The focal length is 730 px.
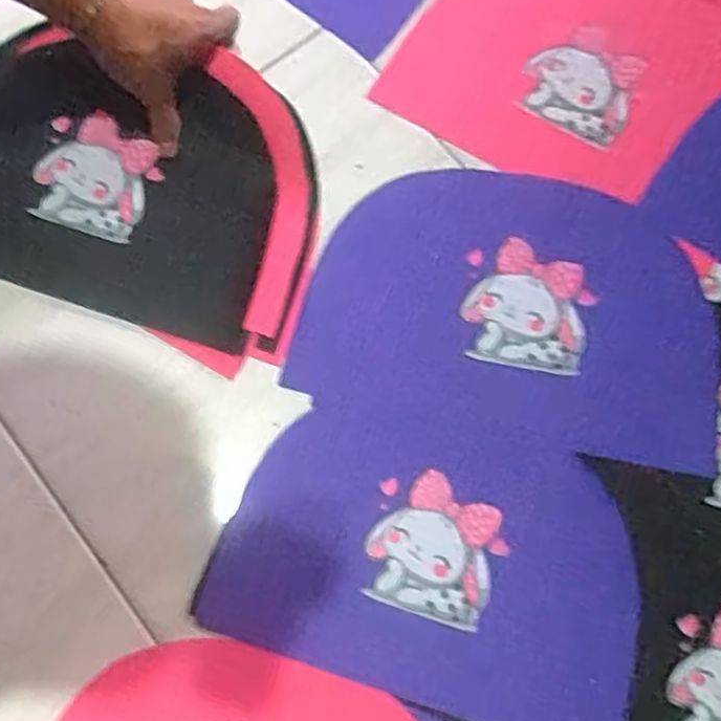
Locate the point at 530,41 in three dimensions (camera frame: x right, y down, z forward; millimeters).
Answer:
(129, -253, 633)

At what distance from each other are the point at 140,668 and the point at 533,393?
0.341m

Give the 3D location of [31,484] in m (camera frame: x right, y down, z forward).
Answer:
(-0.237, 0.090, 0.489)

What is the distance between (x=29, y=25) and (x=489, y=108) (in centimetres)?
36.4

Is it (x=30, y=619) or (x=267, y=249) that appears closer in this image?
(x=30, y=619)

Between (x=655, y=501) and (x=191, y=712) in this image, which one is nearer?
(x=191, y=712)

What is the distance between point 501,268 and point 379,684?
31.4cm

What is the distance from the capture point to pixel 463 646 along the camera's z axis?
0.510 m

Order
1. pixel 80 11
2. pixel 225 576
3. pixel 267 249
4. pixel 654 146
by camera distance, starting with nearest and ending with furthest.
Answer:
1. pixel 80 11
2. pixel 225 576
3. pixel 267 249
4. pixel 654 146

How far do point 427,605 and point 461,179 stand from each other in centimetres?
31.8

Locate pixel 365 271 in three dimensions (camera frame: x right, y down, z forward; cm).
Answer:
(-0.1, -6.6, 56.9)

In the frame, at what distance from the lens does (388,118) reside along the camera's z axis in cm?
60.4

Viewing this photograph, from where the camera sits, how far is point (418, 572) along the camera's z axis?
1.701ft

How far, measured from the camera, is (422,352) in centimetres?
56.2

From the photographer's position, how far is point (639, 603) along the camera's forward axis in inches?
21.36

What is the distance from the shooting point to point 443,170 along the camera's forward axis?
1.956ft

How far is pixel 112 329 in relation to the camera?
525 millimetres

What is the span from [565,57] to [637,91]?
62mm

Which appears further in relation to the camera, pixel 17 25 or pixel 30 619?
pixel 17 25

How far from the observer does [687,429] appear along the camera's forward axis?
57.8 centimetres

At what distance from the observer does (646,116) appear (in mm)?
624

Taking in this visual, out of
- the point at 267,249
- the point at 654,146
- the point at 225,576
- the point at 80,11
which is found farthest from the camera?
the point at 654,146

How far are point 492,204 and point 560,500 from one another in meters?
0.225
